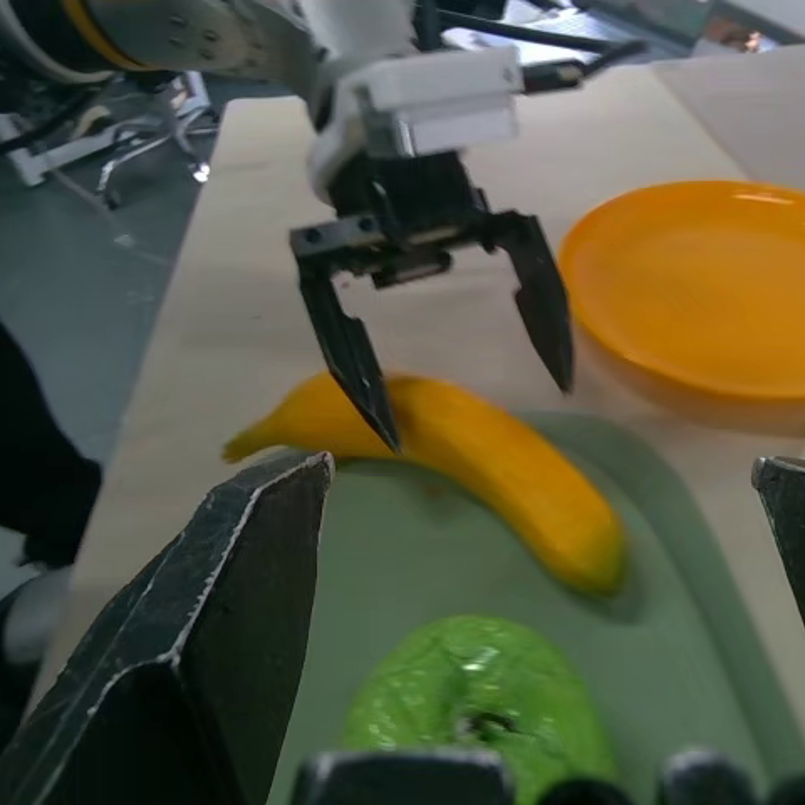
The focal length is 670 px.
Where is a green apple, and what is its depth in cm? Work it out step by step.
Position in the image: (478, 683)
Edge pixels: (377, 667), (608, 744)
Apparent span = √((608 - 377)² + (744 - 667)²) = 243 px
Real span ≈ 6.2 cm
Distance from the camera = focal length · real span / apparent span = 670 · 6.2 / 243 = 17.1 cm
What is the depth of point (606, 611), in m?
0.23
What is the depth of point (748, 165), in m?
0.48
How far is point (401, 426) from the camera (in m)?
0.27
